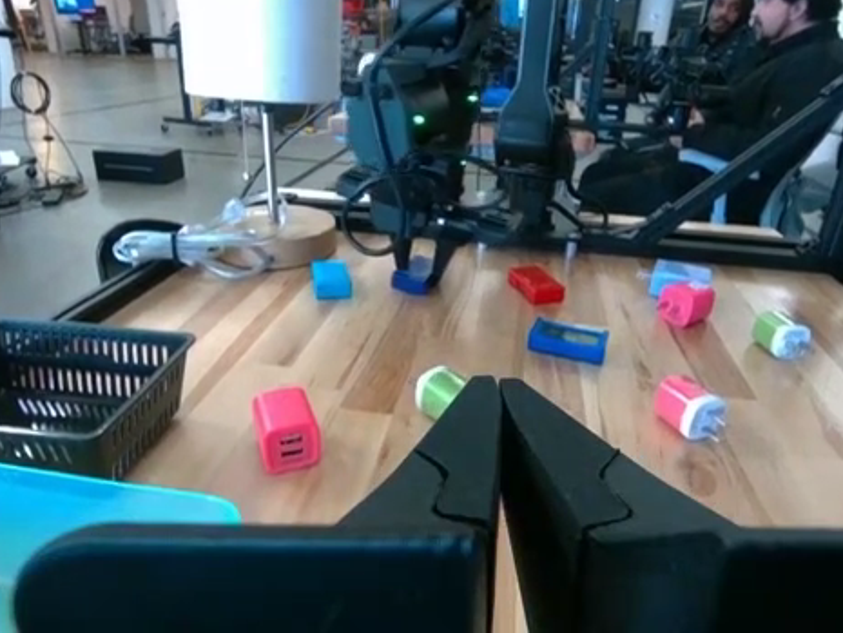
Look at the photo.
For the blue block near x=330, y=271 versus the black slotted bin near x=48, y=396, the deeper object is the blue block.
Measured along its longest side, the pink cube near x=285, y=425 is about 5 cm.
Width-wise, the pink cube near x=285, y=425 comes in at 3 cm.
